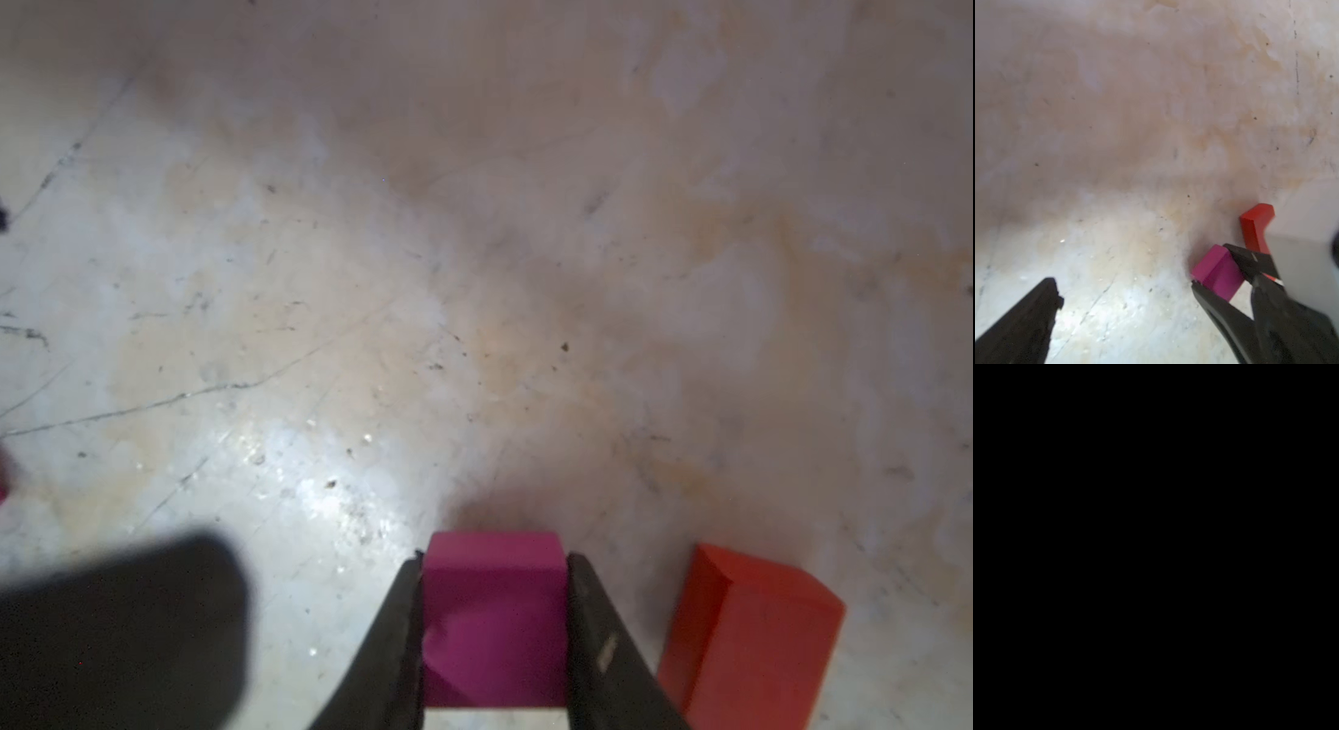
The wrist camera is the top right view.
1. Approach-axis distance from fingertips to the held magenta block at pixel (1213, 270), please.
0.049 m in the pointing direction.
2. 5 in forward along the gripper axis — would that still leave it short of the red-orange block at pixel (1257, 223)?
No
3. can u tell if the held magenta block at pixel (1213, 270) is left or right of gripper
Right, judging by the image.
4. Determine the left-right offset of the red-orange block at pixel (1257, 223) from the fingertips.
Maybe 0.088 m to the right.
